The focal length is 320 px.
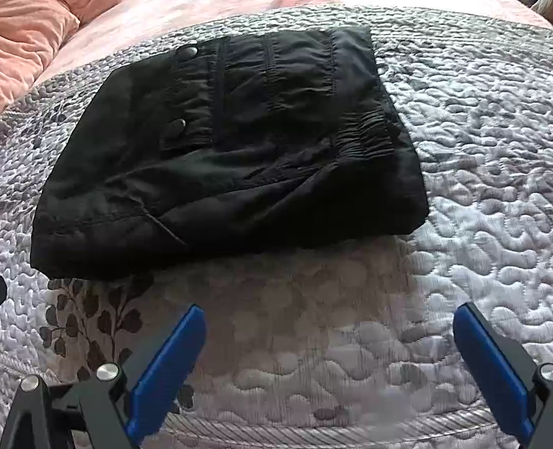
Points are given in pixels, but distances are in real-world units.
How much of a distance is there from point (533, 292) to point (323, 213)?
7.13 inches

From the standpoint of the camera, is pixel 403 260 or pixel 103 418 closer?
pixel 103 418

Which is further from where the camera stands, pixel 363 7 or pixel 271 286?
pixel 363 7

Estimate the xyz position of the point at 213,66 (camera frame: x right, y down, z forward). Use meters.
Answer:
(-0.058, -0.132, 0.243)

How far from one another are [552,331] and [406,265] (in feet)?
0.446

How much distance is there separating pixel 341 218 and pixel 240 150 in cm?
8.4

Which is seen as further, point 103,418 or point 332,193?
point 332,193

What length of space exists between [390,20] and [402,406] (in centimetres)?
54.3

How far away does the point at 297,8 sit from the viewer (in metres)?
0.502

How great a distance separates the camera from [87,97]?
471 millimetres

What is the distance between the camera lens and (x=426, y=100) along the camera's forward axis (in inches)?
12.12

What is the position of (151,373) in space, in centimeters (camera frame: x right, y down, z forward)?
(-3.8, 4.3, 8.1)

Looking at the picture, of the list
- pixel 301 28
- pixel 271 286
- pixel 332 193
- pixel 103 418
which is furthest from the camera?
pixel 301 28

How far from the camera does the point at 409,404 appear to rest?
176 millimetres

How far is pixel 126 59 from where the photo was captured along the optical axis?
1.717 feet

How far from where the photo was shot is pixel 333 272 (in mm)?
228

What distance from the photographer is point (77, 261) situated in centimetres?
20.4

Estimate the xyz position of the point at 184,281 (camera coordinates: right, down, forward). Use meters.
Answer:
(-0.075, 0.046, 0.248)

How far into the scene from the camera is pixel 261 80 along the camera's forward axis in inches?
9.02

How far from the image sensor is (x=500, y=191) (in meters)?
0.233

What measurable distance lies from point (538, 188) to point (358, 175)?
0.198 m

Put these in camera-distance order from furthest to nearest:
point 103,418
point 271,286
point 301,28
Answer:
point 301,28 > point 271,286 > point 103,418

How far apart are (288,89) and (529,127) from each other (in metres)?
0.277
